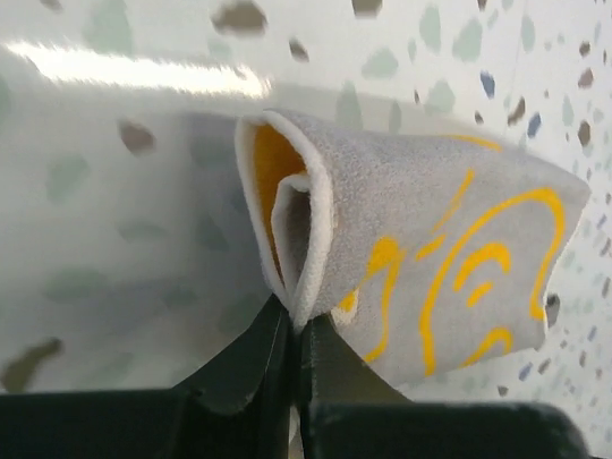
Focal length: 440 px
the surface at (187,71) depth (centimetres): 14.0
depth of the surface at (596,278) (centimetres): 37.9
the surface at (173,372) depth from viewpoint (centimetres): 16.2
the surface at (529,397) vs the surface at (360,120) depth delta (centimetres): 16.9
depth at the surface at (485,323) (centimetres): 23.0
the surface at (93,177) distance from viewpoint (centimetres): 13.2
